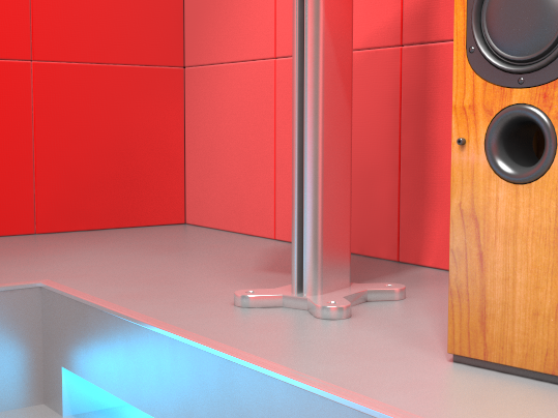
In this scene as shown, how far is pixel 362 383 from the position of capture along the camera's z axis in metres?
1.14

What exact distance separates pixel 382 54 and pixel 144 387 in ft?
3.40

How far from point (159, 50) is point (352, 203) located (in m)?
0.94

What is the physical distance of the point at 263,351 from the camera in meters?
1.30

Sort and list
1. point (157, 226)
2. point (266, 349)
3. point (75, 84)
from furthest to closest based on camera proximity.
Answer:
1. point (157, 226)
2. point (75, 84)
3. point (266, 349)

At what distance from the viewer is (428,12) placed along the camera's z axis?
79.9 inches

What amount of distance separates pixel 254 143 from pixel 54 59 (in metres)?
0.63

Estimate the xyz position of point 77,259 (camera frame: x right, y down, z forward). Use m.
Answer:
(-0.48, 0.12, 2.19)

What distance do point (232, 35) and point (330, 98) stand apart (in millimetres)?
1141

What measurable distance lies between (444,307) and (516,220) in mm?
484

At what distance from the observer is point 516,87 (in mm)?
1192

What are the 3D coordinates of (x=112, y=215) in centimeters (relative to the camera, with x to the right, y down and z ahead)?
(-51, 2, 281)

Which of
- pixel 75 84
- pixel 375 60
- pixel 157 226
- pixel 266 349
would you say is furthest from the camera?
pixel 157 226

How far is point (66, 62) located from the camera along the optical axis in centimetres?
269

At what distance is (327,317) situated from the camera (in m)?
1.51

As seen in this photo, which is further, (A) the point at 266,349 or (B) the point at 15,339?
(B) the point at 15,339

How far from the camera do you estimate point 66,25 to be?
2676 mm

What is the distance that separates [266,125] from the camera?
8.39 ft

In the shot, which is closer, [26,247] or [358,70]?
[358,70]

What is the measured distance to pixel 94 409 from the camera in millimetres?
1833

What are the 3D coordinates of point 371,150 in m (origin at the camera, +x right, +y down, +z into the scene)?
(0.22, -0.14, 2.21)

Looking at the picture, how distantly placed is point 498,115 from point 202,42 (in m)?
1.77

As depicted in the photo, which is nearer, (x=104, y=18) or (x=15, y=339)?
(x=15, y=339)
